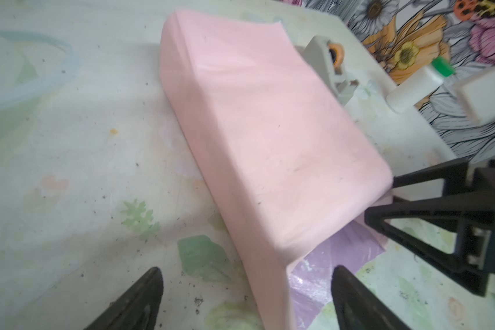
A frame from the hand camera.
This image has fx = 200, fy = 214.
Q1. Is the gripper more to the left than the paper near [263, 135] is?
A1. Yes.

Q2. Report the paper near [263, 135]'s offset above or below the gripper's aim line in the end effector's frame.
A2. Up 4.3 cm.

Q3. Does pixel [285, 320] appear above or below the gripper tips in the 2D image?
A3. Below.

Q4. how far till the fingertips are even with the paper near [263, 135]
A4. 7.6 cm.

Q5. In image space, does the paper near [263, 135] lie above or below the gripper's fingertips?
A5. Above.

